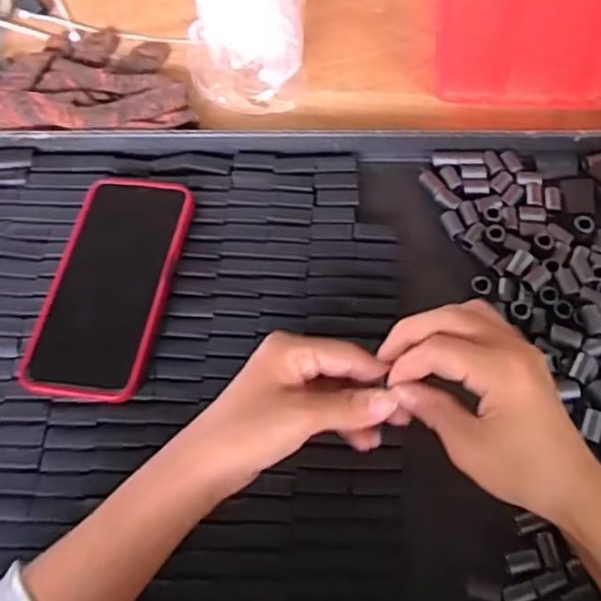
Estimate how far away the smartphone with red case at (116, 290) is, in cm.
48.8
